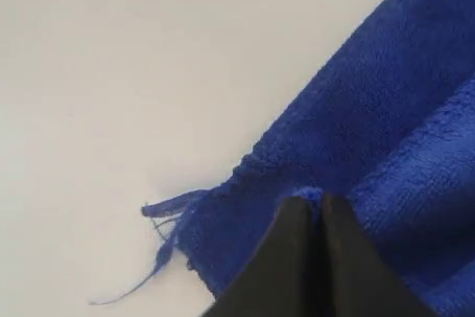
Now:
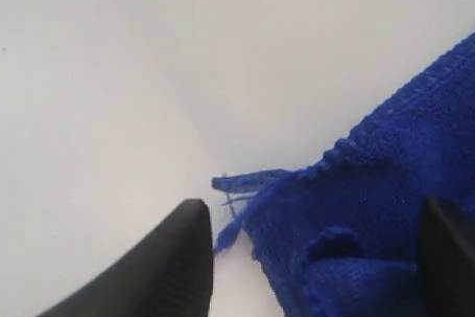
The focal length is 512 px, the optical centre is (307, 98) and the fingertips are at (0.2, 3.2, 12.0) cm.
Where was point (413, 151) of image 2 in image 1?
[307, 154]
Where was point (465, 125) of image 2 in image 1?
[345, 123]
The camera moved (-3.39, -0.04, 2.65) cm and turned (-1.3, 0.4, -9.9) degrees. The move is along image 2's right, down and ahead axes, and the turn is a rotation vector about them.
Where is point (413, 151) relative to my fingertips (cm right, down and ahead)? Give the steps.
In image 1: (307, 154)
Lens distortion: small
Corrected for the turn = (307, 154) rotated by (1.3, -0.4, 9.9) degrees = (295, 141)
Shift in x = 295 − 413 = -118 px
Pixels from centre = 295 − 307 = -12 px
Depth = (focal length × move right − pixels from centre × move ahead) / shift = (512 × (-3.39) − (-12) × 2.65) / (-118) = (-1735.68 − (-31.8)) / (-118) = -1703.88 / (-118) = 14.4 cm
Right of the camera = (x − centre x) × depth / focal length = (413 − 307) × 14.4 / 512 = 3.0 cm
Down from the camera = (y − centre y) × depth / focal length = (151 − 98) × 14.4 / 512 = 1.5 cm
From the fingertips = (right, down, depth) − fingertips = (3.0, 1.5, 14.4) − (0.2, 3.2, 12.0) = (2.8, -1.7, 2.4) cm
Would the fingertips close on that exact spot? no
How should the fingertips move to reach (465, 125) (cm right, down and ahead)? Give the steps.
In image 1: (345, 123)
Lens distortion: small
Corrected for the turn = (345, 123) rotated by (1.3, -0.4, 9.9) degrees = (338, 117)
Shift in x = 338 − 465 = -127 px
Pixels from centre = 338 − 307 = 31 px
Depth = (focal length × move right − pixels from centre × move ahead) / shift = (512 × (-3.39) − 31 × 2.65) / (-127) = (-1735.68 − 82.15) / (-127) = -1817.83 / (-127) = 14.3 cm
Right of the camera = (x − centre x) × depth / focal length = (465 − 307) × 14.3 / 512 = 4.4 cm
Down from the camera = (y − centre y) × depth / focal length = (125 − 98) × 14.3 / 512 = 0.8 cm
From the fingertips = (right, down, depth) − fingertips = (4.4, 0.8, 14.3) − (0.2, 3.2, 12.0) = (4.2, -2.4, 2.3) cm
Would the fingertips close on that exact spot? no
